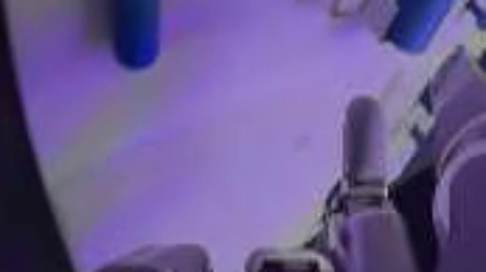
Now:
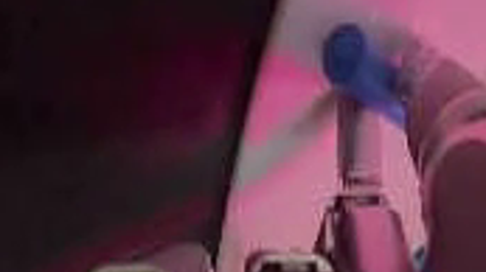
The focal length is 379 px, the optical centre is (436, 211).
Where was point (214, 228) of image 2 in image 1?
[40, 195]
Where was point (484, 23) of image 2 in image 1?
out of view
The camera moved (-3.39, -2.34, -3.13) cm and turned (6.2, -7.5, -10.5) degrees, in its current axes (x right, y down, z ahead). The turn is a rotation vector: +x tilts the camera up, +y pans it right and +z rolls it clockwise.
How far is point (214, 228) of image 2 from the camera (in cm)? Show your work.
Match in image 1: (40, 195)
Lens distortion: too large to triangulate
Estimated depth ≈ 13.9 cm
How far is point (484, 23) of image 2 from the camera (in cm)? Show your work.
Match in image 1: out of view, so can't triangulate
Estimated depth ≈ 13.4 cm
